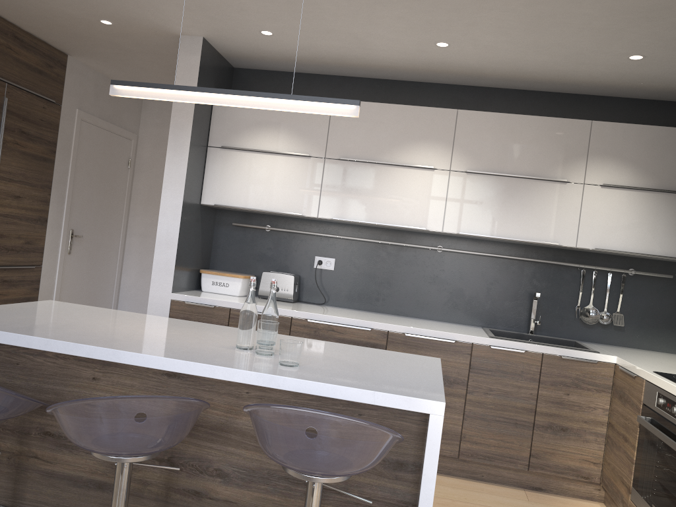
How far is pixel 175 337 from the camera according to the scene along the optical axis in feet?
7.27

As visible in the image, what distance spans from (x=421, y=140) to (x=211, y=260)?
1756 mm

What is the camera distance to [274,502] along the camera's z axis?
1.98 metres

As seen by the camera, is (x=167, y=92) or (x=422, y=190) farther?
(x=422, y=190)

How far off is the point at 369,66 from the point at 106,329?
254cm

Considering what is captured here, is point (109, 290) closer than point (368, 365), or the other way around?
point (368, 365)

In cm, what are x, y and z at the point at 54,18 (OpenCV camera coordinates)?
(-181, -150, 374)

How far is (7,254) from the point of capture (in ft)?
13.6

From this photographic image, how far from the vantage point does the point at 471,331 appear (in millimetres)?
3702

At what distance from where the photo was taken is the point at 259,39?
12.0ft

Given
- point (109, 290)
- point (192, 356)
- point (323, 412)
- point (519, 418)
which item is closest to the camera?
point (323, 412)

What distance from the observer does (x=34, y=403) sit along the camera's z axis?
187 cm

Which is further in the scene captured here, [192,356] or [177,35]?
[177,35]

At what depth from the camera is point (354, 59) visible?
150 inches

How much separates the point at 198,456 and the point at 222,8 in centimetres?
239

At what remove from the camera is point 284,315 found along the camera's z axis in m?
3.64

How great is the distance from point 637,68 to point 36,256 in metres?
4.30

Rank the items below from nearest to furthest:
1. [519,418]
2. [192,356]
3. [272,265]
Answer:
1. [192,356]
2. [519,418]
3. [272,265]

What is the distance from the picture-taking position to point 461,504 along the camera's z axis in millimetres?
3088

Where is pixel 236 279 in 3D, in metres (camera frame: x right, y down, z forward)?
(-0.70, 0.18, 4.03)

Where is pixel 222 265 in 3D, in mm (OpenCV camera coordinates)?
(-855, 90, 4321)

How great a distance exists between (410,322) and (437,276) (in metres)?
0.48

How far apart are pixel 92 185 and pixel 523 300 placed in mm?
3672
